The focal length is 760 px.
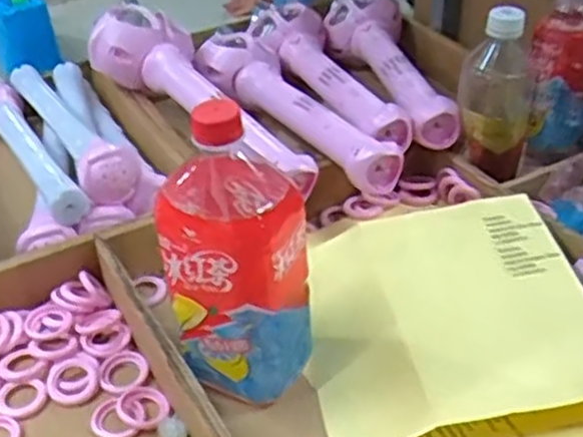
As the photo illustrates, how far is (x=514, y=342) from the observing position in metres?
0.56

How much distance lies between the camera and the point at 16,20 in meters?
0.93

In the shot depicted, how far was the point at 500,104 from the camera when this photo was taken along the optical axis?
72.2cm

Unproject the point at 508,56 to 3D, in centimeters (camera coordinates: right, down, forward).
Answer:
(19.5, -14.6, 69.5)

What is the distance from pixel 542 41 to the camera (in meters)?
0.69

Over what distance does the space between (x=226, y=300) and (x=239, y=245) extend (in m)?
0.04

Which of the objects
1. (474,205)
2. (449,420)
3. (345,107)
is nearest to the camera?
(449,420)

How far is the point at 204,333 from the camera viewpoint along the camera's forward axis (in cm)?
51.8

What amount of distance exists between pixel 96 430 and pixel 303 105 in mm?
363

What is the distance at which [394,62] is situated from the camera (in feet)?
2.73

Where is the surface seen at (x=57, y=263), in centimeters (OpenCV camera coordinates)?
(-19.1, 3.6, 61.5)

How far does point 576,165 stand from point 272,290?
366 millimetres

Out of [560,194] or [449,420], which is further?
[560,194]

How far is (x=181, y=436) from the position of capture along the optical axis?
513mm

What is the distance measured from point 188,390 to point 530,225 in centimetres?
31.9

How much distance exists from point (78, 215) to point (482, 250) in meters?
0.34

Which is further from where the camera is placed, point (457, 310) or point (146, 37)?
point (146, 37)

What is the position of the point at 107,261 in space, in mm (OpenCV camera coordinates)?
(-148, 34, 608)

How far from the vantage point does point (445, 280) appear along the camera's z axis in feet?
1.96

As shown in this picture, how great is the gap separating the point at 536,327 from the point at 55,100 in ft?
1.72

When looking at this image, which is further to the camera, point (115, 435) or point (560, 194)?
point (560, 194)

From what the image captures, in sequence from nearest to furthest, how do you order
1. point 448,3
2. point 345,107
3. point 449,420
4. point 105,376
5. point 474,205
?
point 449,420 → point 105,376 → point 474,205 → point 345,107 → point 448,3

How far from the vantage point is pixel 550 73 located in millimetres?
699
